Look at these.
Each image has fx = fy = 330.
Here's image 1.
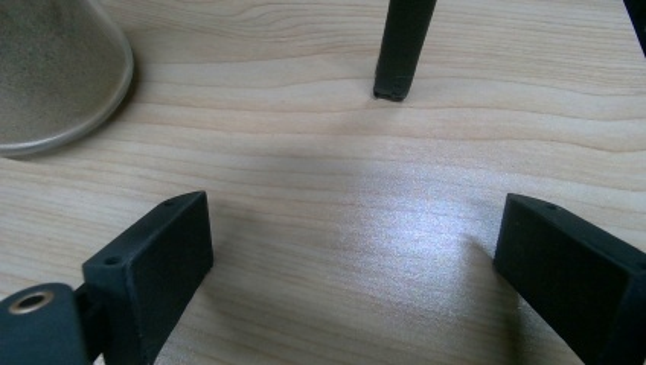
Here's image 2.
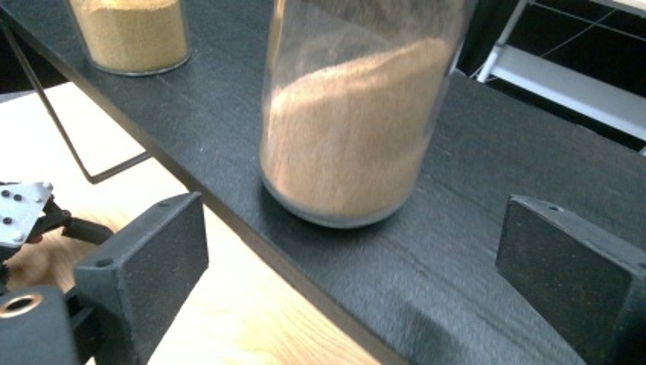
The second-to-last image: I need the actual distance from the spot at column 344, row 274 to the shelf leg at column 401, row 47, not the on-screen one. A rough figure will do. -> 98 mm
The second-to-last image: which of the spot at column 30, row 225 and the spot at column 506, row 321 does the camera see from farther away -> the spot at column 30, row 225
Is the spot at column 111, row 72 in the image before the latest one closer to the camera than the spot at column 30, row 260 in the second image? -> yes
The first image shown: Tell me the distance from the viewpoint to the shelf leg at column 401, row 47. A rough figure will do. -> 140 mm
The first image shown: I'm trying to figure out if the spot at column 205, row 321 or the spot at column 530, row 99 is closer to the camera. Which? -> the spot at column 205, row 321
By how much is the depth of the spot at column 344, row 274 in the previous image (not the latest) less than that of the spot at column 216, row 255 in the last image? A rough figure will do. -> 229 mm
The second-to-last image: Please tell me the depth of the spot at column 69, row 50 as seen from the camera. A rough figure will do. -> 144 mm
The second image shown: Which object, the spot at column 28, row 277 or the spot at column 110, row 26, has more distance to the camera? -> the spot at column 28, row 277
